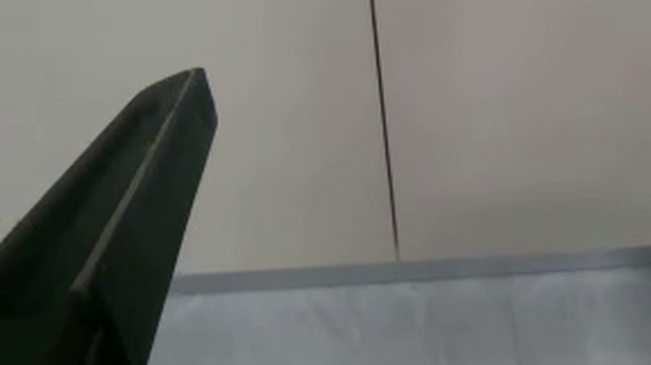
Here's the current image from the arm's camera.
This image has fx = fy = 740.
- Answer this for the image: the surface at (643,347) closer to the camera than the surface at (452,57)?
- No
- Say the depth of the surface at (438,347). In m, please. Tell me briefly.
- Maybe 0.790 meters.
- Is the camera more than 0.42 meters away from the surface at (559,191)?
- Yes
